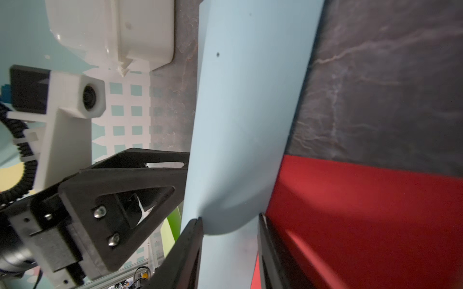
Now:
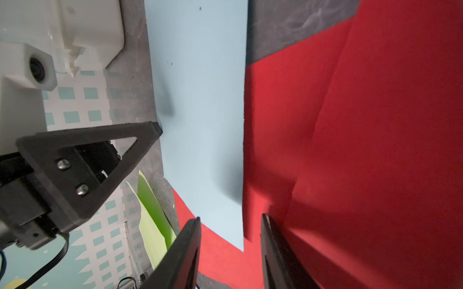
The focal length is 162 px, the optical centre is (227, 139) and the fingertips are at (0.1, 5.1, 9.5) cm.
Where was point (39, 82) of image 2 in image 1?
[89, 110]
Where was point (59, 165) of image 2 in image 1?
[96, 213]
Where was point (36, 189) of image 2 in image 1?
[72, 237]
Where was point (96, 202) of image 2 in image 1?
[125, 254]
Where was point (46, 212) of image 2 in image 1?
[78, 260]
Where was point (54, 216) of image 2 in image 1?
[84, 264]
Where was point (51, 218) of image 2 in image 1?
[82, 266]
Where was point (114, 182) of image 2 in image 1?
[145, 234]
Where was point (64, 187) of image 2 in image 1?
[97, 238]
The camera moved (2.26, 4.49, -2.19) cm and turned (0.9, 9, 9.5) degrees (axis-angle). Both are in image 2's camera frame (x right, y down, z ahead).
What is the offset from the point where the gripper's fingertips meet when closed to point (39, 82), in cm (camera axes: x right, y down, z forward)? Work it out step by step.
Same point in image 1: (89, 110)
Lens distortion: small
Without the rotation = (89, 110) rotated by (-0.9, -9, -9.5) degrees = (35, 137)
Parallax in y = 137 - 82 = 55 px
Pixels from centre = 137 - 139 = -2 px
Depth = (focal length * move down - pixels from centre * move ahead) / parallax = (162 * 4.49 - (-2) * (-2.19)) / 55 = (727.38 - 4.38) / 55 = 723 / 55 = 13.1 cm
Right of the camera ~ -15.3 cm
Down from the camera ~ -4.4 cm
Offset = (right, down, depth) - fingertips = (-15.3, -4.4, 13.1) - (0.1, 5.1, 9.5) = (-15.4, -9.5, 3.6) cm
Is that point where the fingertips would close? no
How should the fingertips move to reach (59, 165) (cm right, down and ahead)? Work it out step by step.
Same point in image 1: (96, 213)
Lens distortion: small
Without the rotation = (96, 213) rotated by (-0.9, -9, -9.5) degrees = (64, 254)
Parallax in y = 254 - 165 = 89 px
Pixels from centre = 254 - 139 = 115 px
Depth = (focal length * move down - pixels from centre * move ahead) / parallax = (162 * 4.49 - 115 * (-2.19)) / 89 = (727.38 - (-251.85)) / 89 = 979.23 / 89 = 11.0 cm
Right of the camera ~ -11.4 cm
Down from the camera ~ 1.6 cm
Offset = (right, down, depth) - fingertips = (-11.4, 1.6, 11.0) - (0.1, 5.1, 9.5) = (-11.5, -3.5, 1.5) cm
Is that point where the fingertips would close? no
